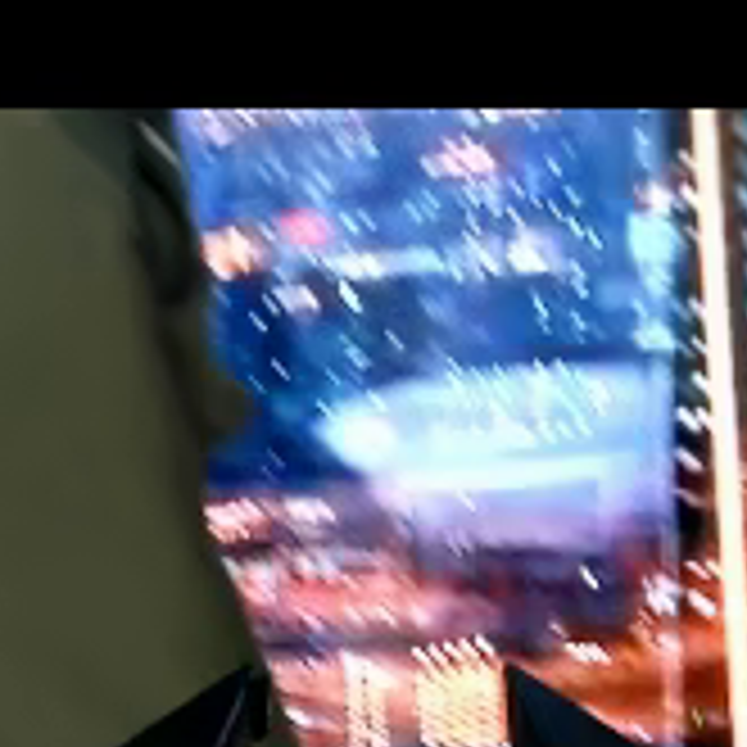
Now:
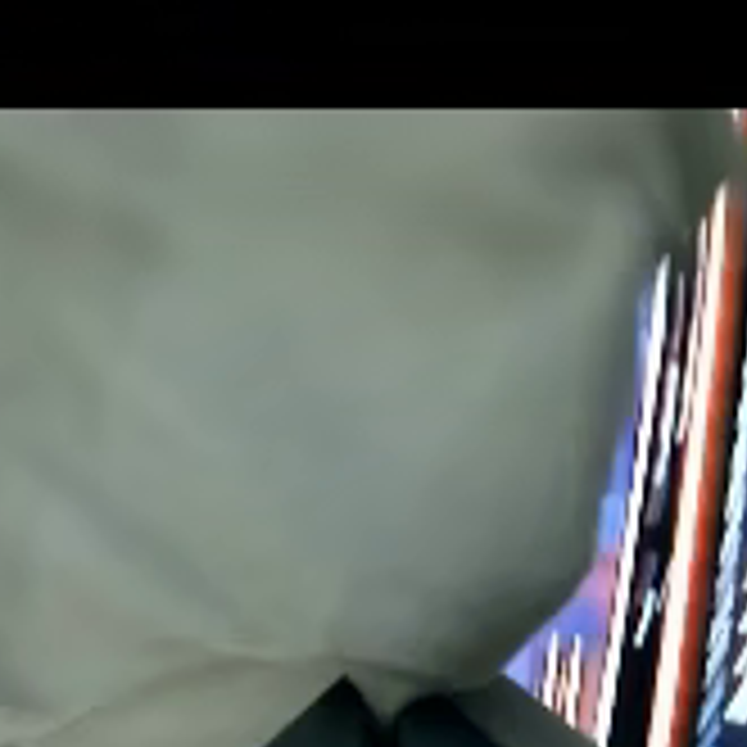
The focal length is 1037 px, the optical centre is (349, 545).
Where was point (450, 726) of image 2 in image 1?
on the gripper
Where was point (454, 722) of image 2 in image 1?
on the gripper
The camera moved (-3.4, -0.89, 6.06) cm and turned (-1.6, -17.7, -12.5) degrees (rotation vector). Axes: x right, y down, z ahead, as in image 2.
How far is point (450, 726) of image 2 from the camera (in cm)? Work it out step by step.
Same point in image 1: it moves with the camera, so can't triangulate
Depth by eye ≈ 16.2 cm
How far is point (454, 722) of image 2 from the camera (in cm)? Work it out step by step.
Same point in image 1: it moves with the camera, so can't triangulate
Depth by eye ≈ 16.3 cm
